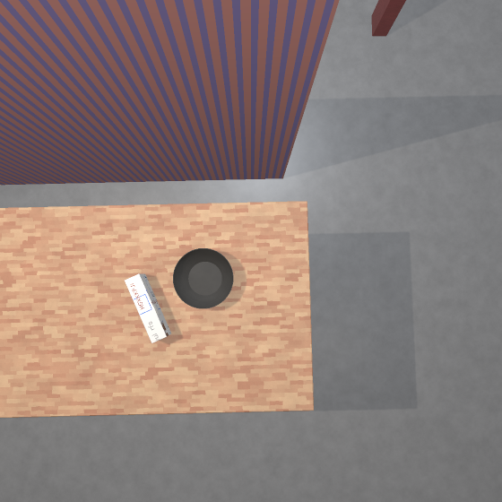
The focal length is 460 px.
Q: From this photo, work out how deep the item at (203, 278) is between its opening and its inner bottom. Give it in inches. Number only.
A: 1.9
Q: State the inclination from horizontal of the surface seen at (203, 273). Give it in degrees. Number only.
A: 0
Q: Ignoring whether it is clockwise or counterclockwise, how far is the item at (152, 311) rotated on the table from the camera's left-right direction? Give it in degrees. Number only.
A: 66
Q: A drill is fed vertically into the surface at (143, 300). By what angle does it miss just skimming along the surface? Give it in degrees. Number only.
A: 89
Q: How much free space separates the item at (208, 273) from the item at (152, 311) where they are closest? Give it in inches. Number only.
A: 2.3
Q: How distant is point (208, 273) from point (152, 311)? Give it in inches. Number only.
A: 6.3
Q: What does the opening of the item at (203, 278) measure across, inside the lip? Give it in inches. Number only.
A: 5.5
